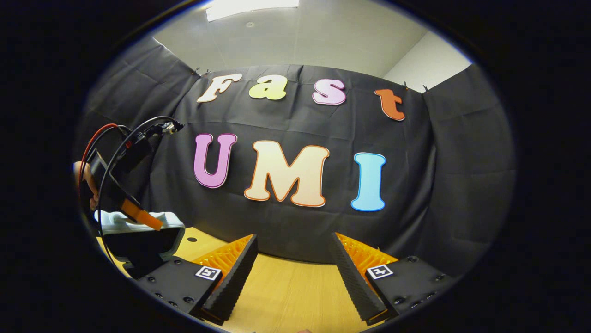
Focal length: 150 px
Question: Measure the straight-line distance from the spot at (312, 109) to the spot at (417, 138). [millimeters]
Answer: 653 mm

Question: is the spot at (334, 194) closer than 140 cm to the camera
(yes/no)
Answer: Yes

